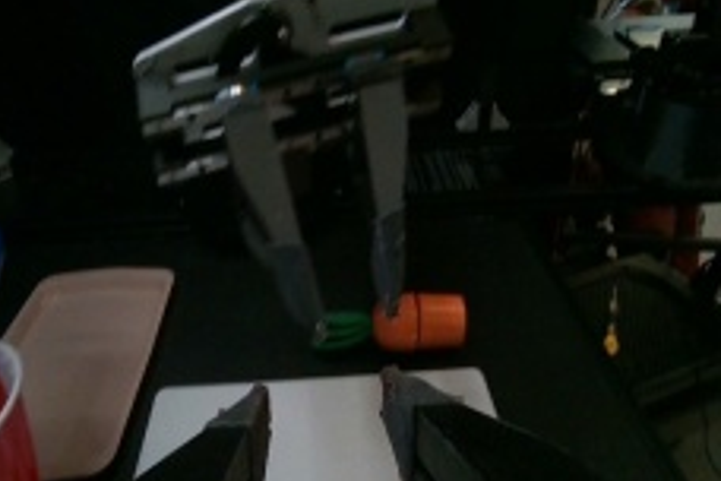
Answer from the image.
Q: distance from camera to the small orange toy food?
[A] 7.5 in
[B] 32.8 in
[C] 15.7 in
[D] 68.4 in
A: [C] 15.7 in
Q: What would the small orange toy food measure tip to tip?
[A] 13.2 in
[B] 28.1 in
[C] 2.9 in
[D] 6.2 in
A: [C] 2.9 in
